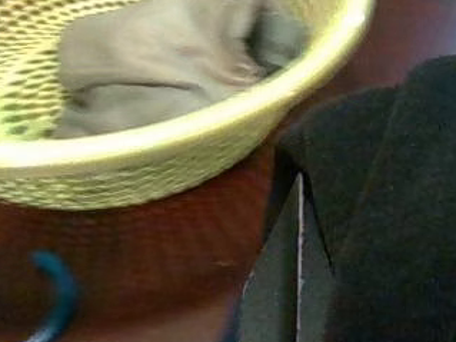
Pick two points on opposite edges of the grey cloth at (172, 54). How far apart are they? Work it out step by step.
True size ≈ 16.3 cm
Edges: (63, 86), (295, 20)
Apparent size = √((295 - 63)² + (86 - 20)²) = 241 px
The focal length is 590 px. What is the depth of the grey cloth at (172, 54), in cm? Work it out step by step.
Depth = focal length · true size / apparent size = 590 · 16.3 / 241 = 39.9 cm
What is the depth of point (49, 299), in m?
0.286
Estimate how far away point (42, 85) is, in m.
0.401
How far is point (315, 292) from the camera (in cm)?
6.7
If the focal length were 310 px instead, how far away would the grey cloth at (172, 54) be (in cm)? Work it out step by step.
Depth = focal length · true size / apparent size = 310 · 16.3 / 241 = 21.0 cm
